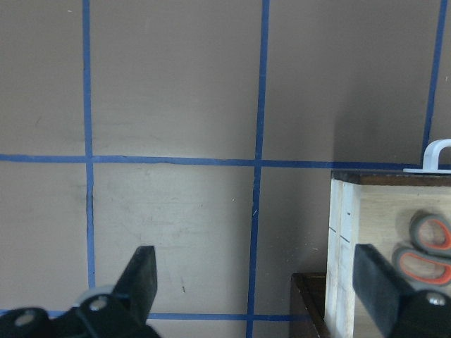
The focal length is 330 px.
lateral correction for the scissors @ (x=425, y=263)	Right
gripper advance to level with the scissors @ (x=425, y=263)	8 in
